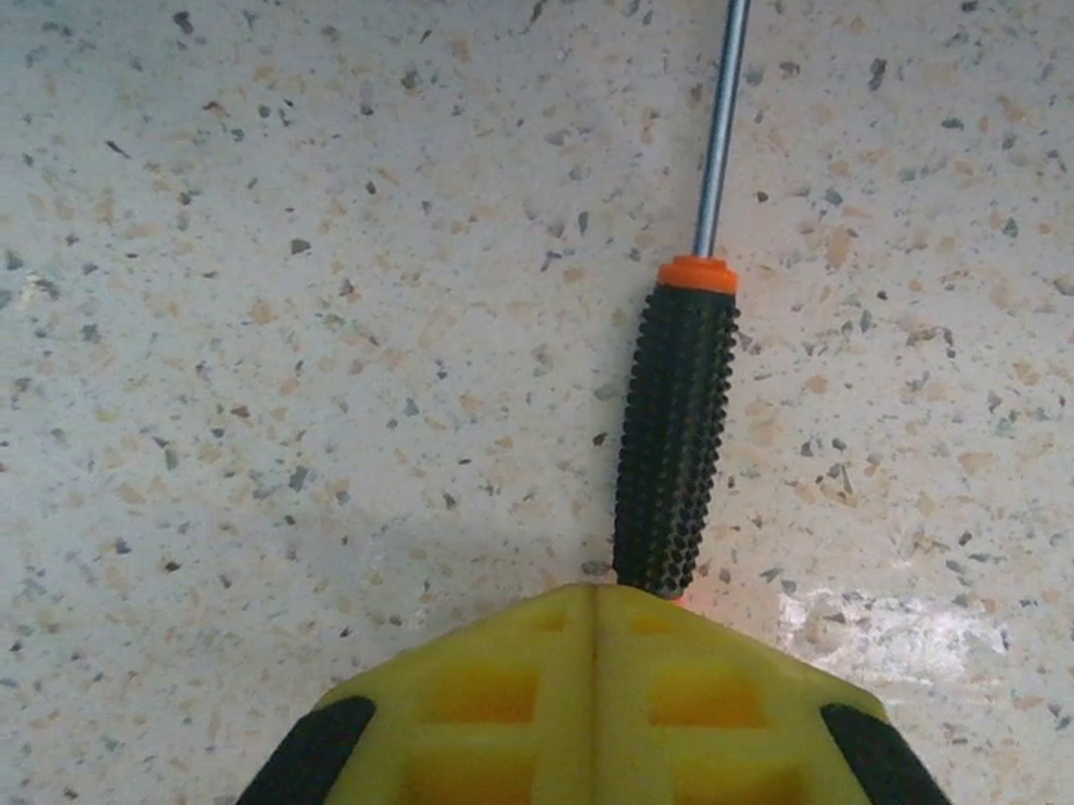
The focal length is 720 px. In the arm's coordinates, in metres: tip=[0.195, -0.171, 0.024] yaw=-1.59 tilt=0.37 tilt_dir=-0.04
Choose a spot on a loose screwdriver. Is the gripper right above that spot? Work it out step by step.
Loose screwdriver: at (681, 421)
Going straight down, the gripper lands at: (594, 580)
Gap right in the image ≈ 0.013 m
Gap up in the image ≈ 0.025 m
Image right, in the arm's axes = (cos(yaw), sin(yaw)) = (cos(-1.59), sin(-1.59)) = (-0.019, -1.000)
Image up, in the arm's axes = (-sin(yaw), cos(yaw)) = (1.000, -0.019)
Move = gap right · image right + gap up · image up = 0.013 · (-0.019, -1.000) + 0.025 · (1.000, -0.019) = (0.025, -0.013) m
New position = tip + move = (0.195, -0.171) + (0.025, -0.013) = (0.220, -0.184) m
Length of the move = √(0.025² + (-0.013)²) = 0.028 m
Lined up (within 0.02 m)? 0.028 ≥ 0.02, so no
